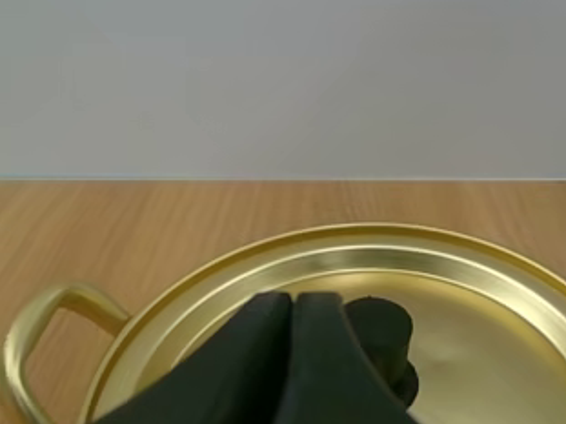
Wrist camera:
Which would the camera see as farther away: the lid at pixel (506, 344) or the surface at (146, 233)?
the surface at (146, 233)

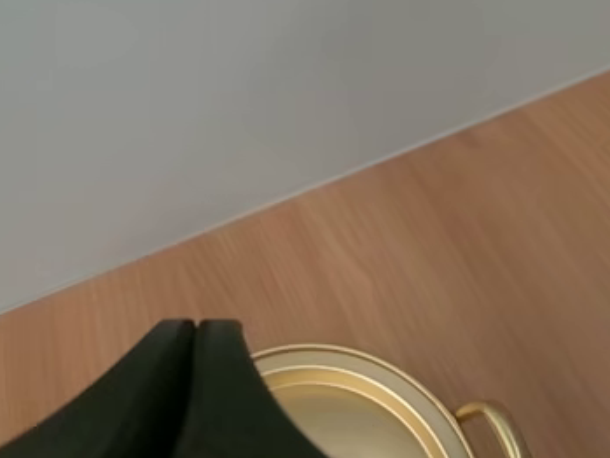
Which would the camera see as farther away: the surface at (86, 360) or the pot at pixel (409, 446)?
the surface at (86, 360)

